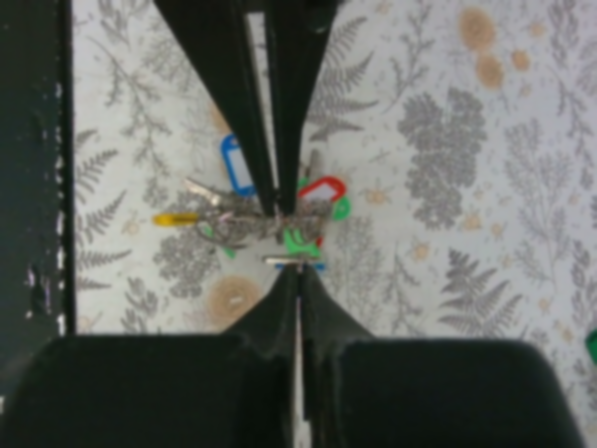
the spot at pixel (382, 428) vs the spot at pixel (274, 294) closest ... the spot at pixel (382, 428)
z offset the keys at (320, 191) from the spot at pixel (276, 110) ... 17 cm
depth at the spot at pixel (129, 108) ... 26 cm
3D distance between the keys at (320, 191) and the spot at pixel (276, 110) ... 17 cm
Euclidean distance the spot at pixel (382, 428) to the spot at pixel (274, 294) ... 8 cm
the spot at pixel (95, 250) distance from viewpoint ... 25 cm
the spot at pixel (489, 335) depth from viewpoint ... 33 cm
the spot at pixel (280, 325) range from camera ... 9 cm
